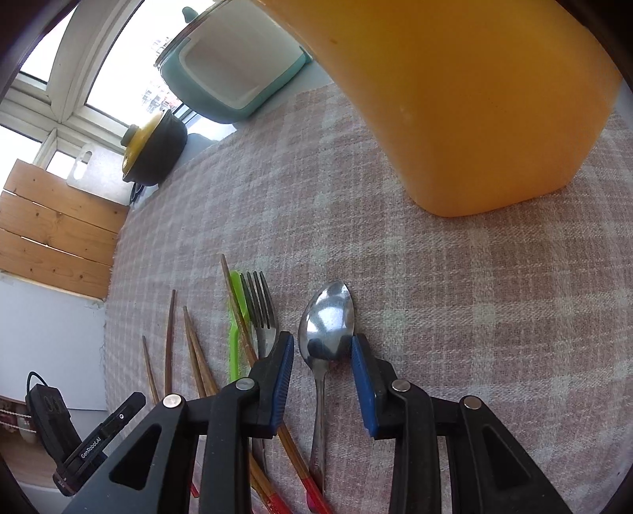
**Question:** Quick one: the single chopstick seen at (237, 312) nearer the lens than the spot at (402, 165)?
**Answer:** no

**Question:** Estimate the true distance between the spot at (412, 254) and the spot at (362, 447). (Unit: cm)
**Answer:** 11.0 cm

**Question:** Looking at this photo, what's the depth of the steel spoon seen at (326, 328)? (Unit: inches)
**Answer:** 5.0 in

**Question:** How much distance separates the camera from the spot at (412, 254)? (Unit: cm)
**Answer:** 12.2 cm

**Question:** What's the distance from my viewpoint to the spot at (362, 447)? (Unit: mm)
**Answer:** 109 mm

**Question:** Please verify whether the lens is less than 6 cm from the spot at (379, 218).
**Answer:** no

